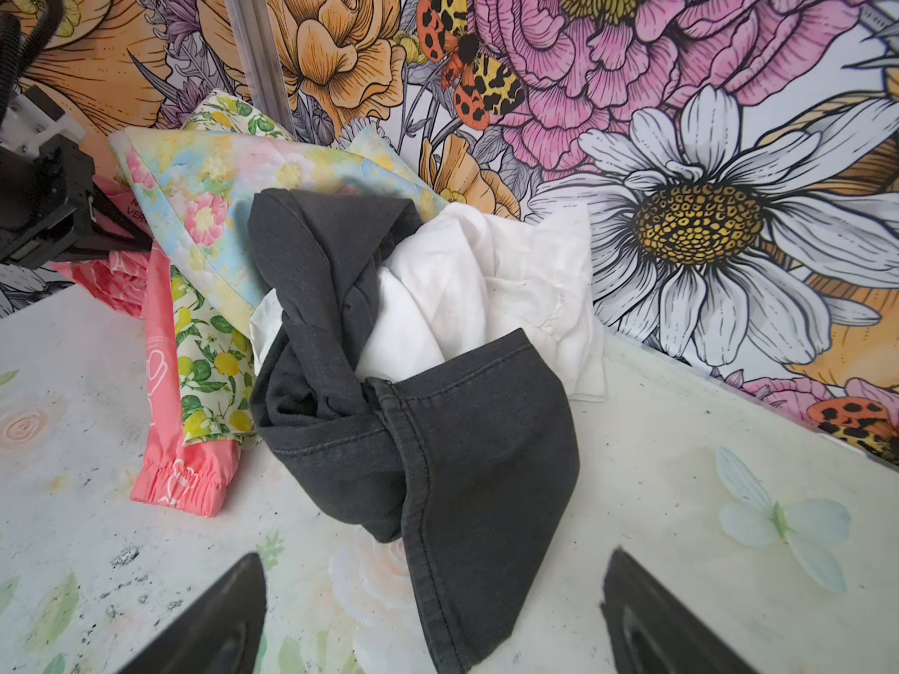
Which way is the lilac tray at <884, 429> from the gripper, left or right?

The camera can't see the lilac tray from here.

Determine the left-right offset of the cloth at <163, 420> from the fingertips. Report lengths in inches.

Left 8.5 in.

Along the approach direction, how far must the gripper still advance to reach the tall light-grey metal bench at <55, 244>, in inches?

I can't find the tall light-grey metal bench in this picture.

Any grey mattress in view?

No.

